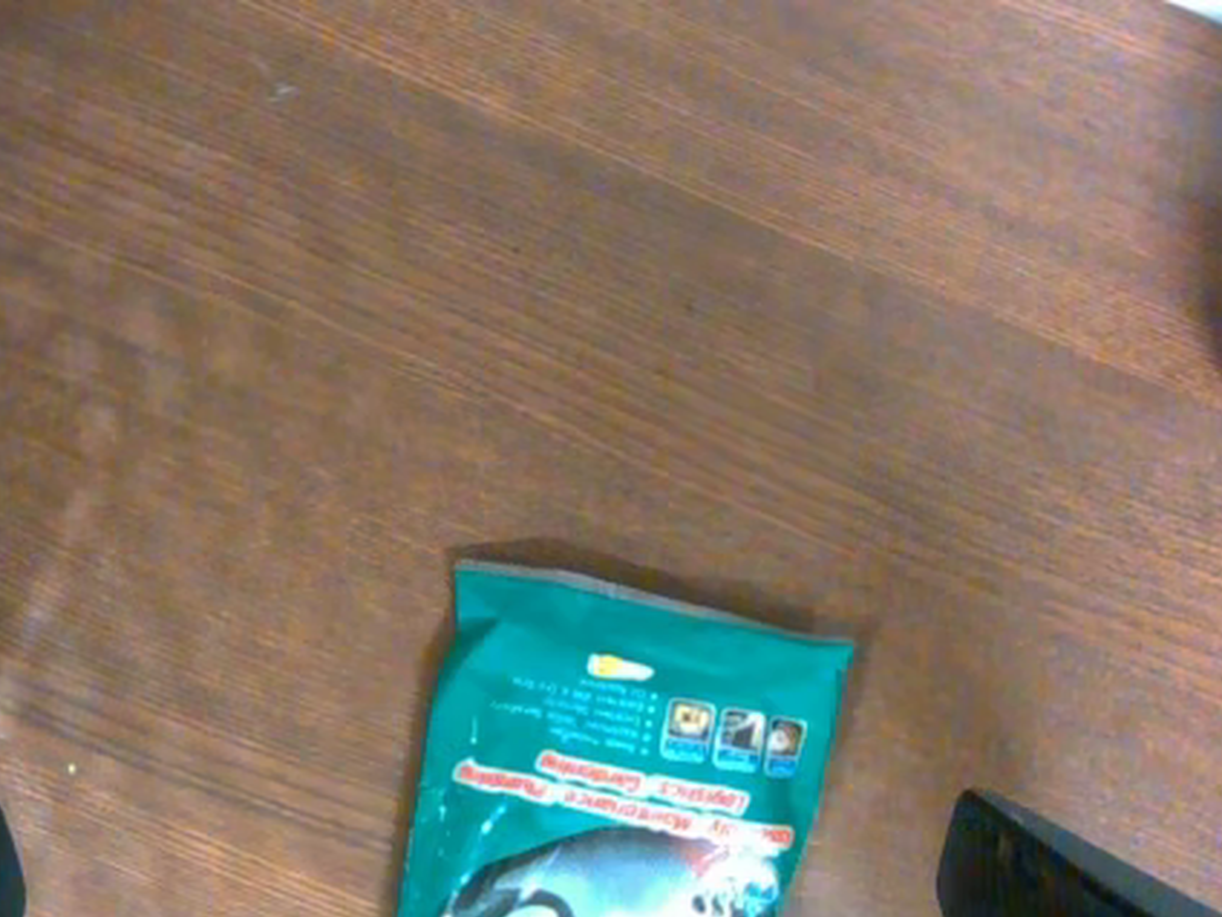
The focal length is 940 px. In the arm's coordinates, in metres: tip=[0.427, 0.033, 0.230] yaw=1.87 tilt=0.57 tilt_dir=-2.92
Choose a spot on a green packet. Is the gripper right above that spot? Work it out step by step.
Green packet: pixel (635, 710)
Where the gripper would land: (451, 690)
Offset right in the image: about 0.061 m
Offset up in the image: about -0.006 m
Image right, in the arm's axes = (cos(yaw), sin(yaw)) = (cos(1.87), sin(1.87)) = (-0.295, 0.956)
Image up, in the arm's axes = (-sin(yaw), cos(yaw)) = (-0.956, -0.295)
Move = offset right * image right + offset up * image up = 0.061 * (-0.295, 0.956) + (-0.006) * (-0.956, -0.295) = (-0.012, 0.060) m
Goal = tip + move = (0.427, 0.033) + (-0.012, 0.060) = (0.415, 0.093) m
Distance to move = sqrt((-0.012)^2 + 0.060^2) = 0.061 m
Lined up (within 0.02 m)? 0.061 >= 0.02, so no
